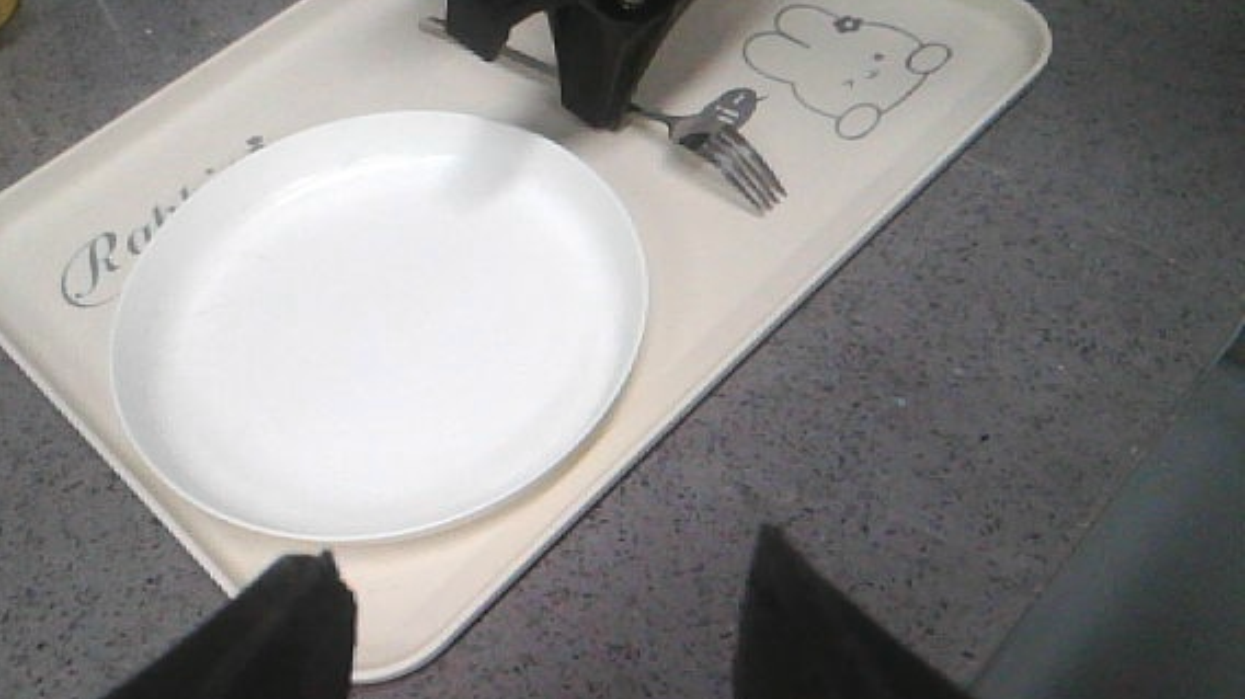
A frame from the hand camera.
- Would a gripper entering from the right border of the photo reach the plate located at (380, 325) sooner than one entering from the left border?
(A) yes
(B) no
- (B) no
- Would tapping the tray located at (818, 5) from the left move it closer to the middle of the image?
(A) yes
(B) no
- (B) no
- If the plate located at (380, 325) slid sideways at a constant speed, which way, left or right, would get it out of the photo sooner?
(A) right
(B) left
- (B) left
